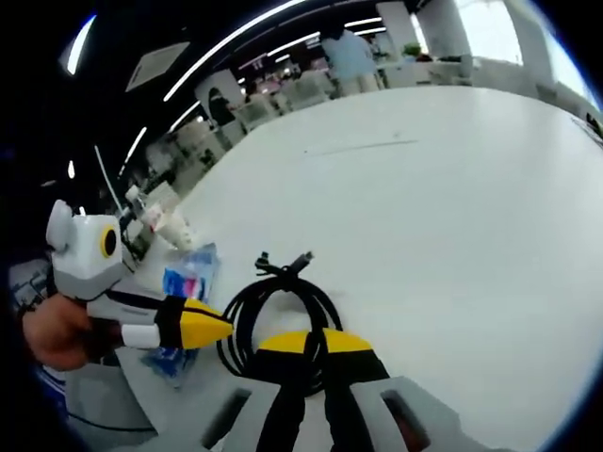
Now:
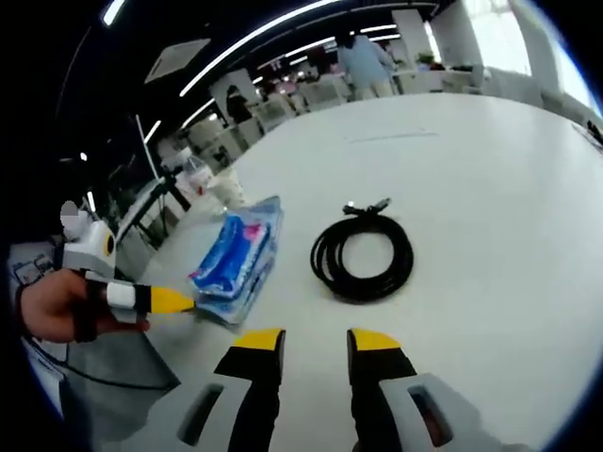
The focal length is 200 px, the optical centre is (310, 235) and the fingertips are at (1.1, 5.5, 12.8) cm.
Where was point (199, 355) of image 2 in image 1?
[163, 408]
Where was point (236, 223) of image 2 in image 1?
[173, 279]
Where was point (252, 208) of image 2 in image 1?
[193, 255]
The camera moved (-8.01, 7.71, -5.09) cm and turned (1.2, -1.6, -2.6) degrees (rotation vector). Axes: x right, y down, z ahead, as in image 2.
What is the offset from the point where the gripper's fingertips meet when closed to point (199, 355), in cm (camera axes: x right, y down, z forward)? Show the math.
Match in image 1: (163, 408)
Lens distortion: too large to triangulate
Depth ~ 19.1 cm
Right of the camera ~ -14.0 cm
Down from the camera ~ 15.2 cm
From the fingertips = (right, down, depth) - fingertips = (-14.0, 15.2, 19.1) - (1.1, 5.5, 12.8) = (-15.1, 9.7, 6.3) cm
Between the fingers? no
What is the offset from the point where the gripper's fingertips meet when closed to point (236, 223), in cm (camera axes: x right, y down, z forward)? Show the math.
Match in image 1: (173, 279)
Lens distortion: too large to triangulate
Depth ~ 28.9 cm
Right of the camera ~ -11.2 cm
Down from the camera ~ -1.8 cm
From the fingertips = (right, down, depth) - fingertips = (-11.2, -1.8, 28.9) - (1.1, 5.5, 12.8) = (-12.3, -7.3, 16.1) cm
Between the fingers? no
